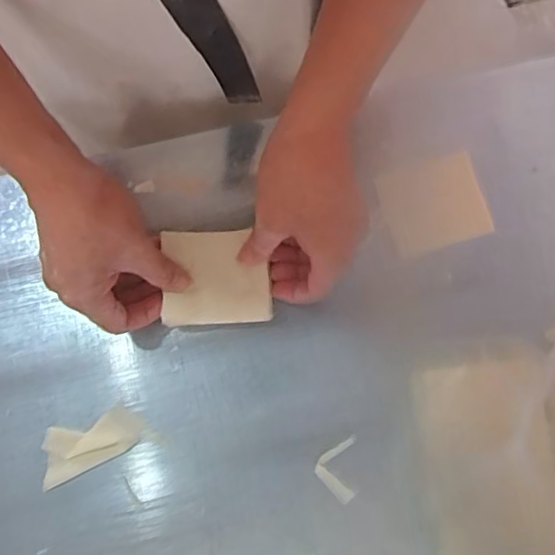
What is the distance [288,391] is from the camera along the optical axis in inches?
19.10

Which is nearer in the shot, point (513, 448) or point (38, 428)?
point (513, 448)

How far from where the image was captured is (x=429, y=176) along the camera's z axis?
50.4cm

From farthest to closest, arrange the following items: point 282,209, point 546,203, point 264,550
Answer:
1. point 546,203
2. point 264,550
3. point 282,209

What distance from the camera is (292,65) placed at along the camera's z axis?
0.512 metres

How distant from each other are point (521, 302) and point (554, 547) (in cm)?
19.0

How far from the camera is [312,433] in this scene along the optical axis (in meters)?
0.477

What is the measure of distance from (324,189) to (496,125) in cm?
23.9

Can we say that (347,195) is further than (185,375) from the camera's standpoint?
No

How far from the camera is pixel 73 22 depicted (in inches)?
16.14

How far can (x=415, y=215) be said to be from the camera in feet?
1.648

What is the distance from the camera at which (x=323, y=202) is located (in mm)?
371

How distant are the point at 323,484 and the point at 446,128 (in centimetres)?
32.9

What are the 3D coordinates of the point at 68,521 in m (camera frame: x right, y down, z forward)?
(-0.169, 0.198, 0.460)

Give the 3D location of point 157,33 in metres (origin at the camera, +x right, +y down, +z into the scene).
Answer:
(-0.093, -0.189, 0.438)

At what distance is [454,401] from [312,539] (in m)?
0.161

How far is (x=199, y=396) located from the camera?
18.82 inches

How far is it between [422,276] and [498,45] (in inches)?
47.65

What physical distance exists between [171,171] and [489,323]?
393 mm

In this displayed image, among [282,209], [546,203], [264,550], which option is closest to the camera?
[282,209]

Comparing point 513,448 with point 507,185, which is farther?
point 507,185

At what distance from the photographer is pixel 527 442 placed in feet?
1.308

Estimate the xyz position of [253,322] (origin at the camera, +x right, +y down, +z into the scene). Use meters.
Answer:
(-0.021, 0.039, 0.491)
